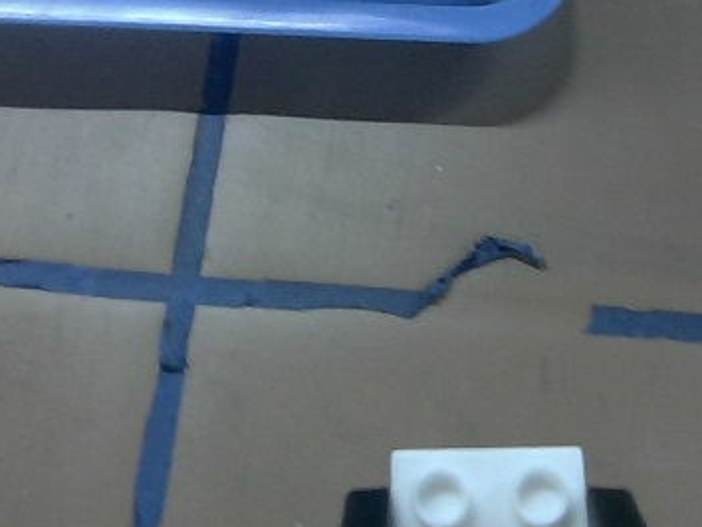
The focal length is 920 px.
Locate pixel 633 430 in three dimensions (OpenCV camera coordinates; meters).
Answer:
(0.090, 0.053, 0.290)

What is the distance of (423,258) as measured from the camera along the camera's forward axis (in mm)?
312

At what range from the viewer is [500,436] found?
0.292 meters

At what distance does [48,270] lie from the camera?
317 millimetres

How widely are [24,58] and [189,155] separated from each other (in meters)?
0.075

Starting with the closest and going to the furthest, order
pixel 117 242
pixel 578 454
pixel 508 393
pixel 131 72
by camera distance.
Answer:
pixel 578 454 < pixel 508 393 < pixel 117 242 < pixel 131 72

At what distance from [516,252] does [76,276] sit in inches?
5.81

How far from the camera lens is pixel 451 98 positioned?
33.1cm

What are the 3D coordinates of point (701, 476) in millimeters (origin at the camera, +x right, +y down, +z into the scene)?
(109, 67, 284)

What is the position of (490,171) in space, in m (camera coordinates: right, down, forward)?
(0.049, -0.032, 0.321)

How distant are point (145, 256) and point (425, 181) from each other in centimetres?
9.8

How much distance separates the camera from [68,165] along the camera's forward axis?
329 millimetres

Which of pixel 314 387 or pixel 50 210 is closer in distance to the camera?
pixel 314 387

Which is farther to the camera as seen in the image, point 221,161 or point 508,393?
point 221,161

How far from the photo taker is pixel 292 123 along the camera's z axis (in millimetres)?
331

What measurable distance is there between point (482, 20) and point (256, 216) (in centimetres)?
10.2

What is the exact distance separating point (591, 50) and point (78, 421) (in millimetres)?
221

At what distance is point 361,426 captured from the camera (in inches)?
11.60

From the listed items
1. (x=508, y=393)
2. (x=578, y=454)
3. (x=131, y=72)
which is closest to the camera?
(x=578, y=454)

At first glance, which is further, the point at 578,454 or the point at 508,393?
the point at 508,393

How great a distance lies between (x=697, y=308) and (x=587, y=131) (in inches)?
2.88

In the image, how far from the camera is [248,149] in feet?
1.077

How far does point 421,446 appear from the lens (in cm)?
29.2
